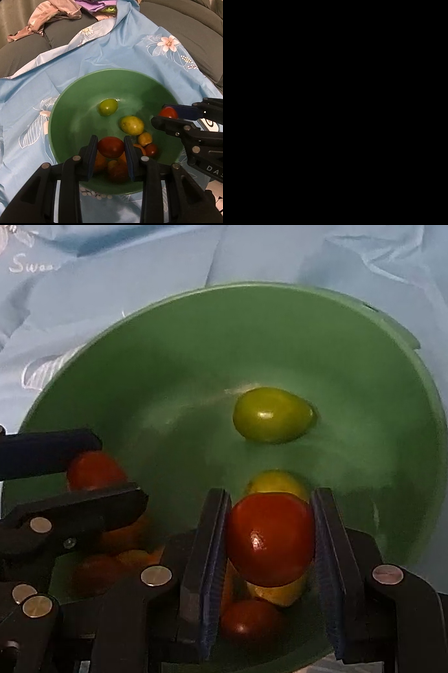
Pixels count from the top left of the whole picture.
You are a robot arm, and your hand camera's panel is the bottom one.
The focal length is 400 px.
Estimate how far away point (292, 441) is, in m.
0.239
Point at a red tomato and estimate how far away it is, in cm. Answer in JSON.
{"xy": [270, 539], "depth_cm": 10.2}
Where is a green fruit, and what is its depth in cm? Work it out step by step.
Pixel: (271, 415)
Endpoints: (232, 413), (316, 417)
Apparent size = √((316 - 232)² + (417 - 413)²) = 84 px
True size ≈ 5.0 cm
Depth = focal length · true size / apparent size = 400 · 5.0 / 84 = 23.8 cm
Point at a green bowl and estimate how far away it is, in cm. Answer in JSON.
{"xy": [375, 368], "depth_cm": 19.8}
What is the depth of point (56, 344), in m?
0.351
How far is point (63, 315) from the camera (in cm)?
39.5
